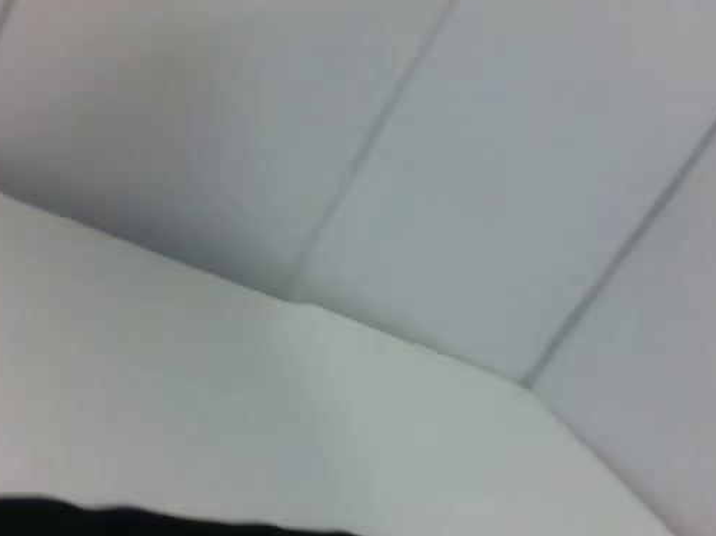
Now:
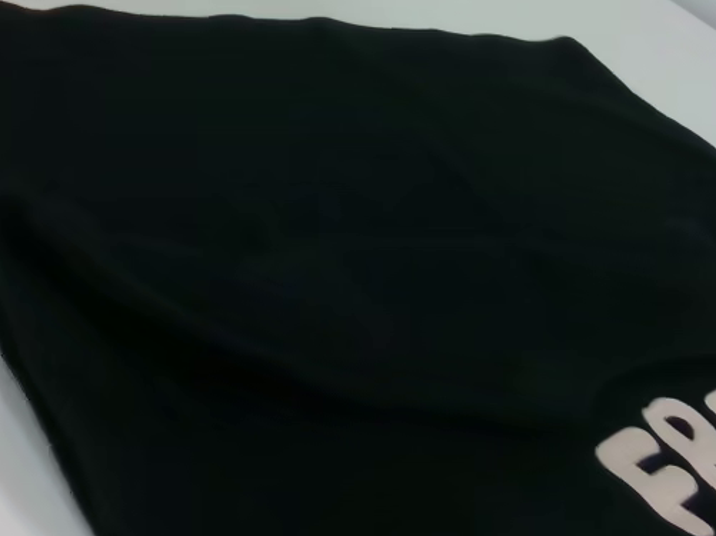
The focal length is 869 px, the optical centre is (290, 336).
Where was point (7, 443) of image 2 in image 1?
out of view
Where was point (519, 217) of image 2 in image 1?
out of view
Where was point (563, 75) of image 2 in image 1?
out of view
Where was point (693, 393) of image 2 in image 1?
out of view
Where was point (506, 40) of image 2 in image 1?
out of view
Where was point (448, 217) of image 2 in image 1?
out of view
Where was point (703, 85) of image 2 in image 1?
out of view
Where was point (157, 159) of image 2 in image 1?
out of view
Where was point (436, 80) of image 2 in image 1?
out of view
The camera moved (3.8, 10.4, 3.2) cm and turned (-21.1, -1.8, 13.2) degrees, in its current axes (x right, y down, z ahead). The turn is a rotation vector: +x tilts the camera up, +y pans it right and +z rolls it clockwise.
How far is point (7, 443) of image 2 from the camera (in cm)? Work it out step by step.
Same point in image 1: out of view, so can't triangulate
Depth ≈ 24.2 cm
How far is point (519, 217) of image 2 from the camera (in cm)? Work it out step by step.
Same point in image 1: out of view, so can't triangulate
Depth ≈ 43.9 cm
